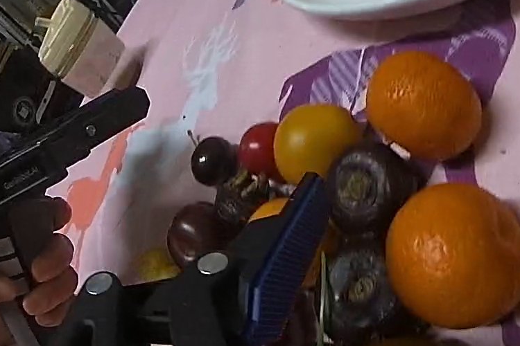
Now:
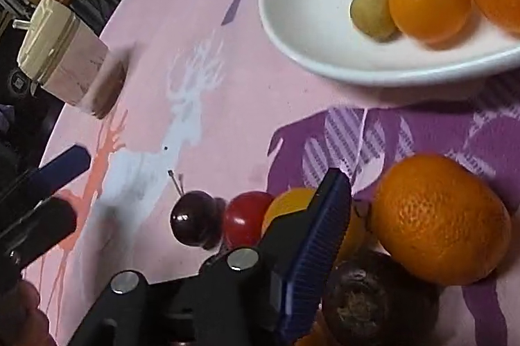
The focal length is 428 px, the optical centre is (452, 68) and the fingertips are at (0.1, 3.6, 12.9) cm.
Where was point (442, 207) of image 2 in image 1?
[420, 77]
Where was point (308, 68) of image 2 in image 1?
[314, 13]
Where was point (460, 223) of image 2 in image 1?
[434, 91]
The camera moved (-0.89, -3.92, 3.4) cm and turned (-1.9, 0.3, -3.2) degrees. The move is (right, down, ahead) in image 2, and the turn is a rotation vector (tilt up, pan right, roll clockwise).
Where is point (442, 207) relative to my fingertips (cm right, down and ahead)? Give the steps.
In image 1: (420, 77)
Lens distortion: small
With the camera's turn undone = (420, 77) rotated by (1.9, -0.3, 3.2) degrees = (418, 61)
Shift in y = 61 - 207 = -146 px
Pixels from centre = 61 - 68 = -7 px
Depth = (focal length * move down - pixels from centre * move ahead) / shift = (428 * (-3.92) - (-7) * 3.4) / (-146) = (-1677.76 - (-23.8)) / (-146) = -1653.96 / (-146) = 11.3 cm
Right of the camera ~ -0.3 cm
Down from the camera ~ 3.9 cm
From the fingertips = (right, down, depth) - fingertips = (-0.3, 3.9, 11.3) - (0.1, 3.6, 12.9) = (-0.4, 0.3, -1.6) cm
Would closing now pinch that exact spot? yes
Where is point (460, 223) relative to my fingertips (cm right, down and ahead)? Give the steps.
In image 1: (434, 91)
Lens distortion: small
With the camera's turn undone = (434, 91) rotated by (1.9, -0.3, 3.2) degrees = (431, 76)
Shift in y = 76 - 223 = -147 px
Pixels from centre = 76 - 68 = 8 px
Depth = (focal length * move down - pixels from centre * move ahead) / shift = (428 * (-3.92) - 8 * 3.4) / (-147) = (-1677.76 - 27.2) / (-147) = -1704.96 / (-147) = 11.6 cm
Right of the camera ~ 0.2 cm
Down from the camera ~ 4.4 cm
From the fingertips = (right, down, depth) - fingertips = (0.2, 4.4, 11.6) - (0.1, 3.6, 12.9) = (0.1, 0.8, -1.3) cm
Would closing now pinch that exact spot? yes
